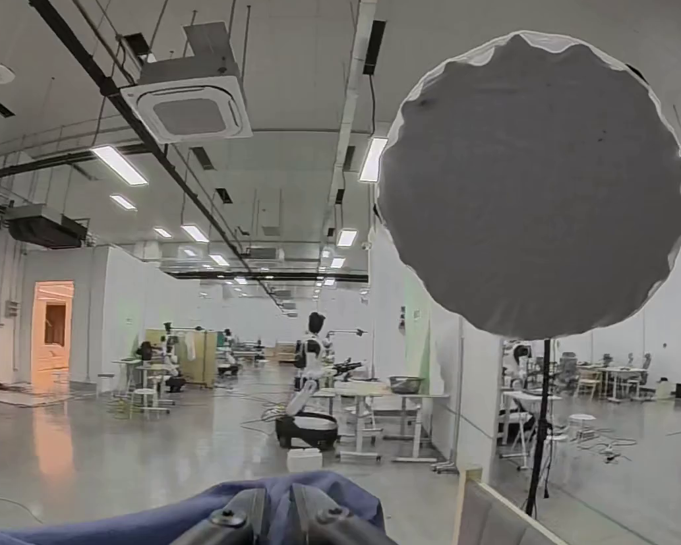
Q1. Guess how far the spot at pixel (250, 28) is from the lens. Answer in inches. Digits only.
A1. 170.5

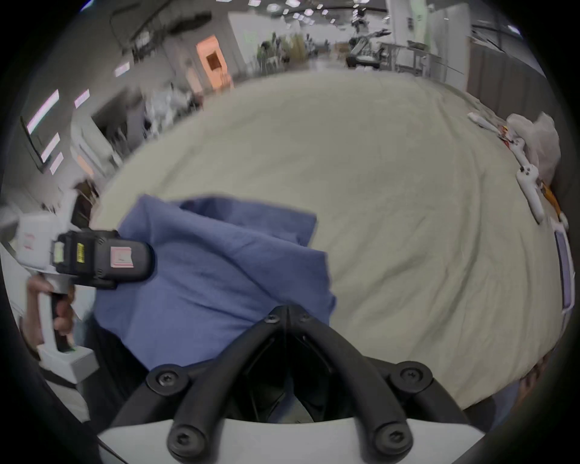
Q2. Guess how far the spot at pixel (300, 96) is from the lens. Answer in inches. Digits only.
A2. 14.7

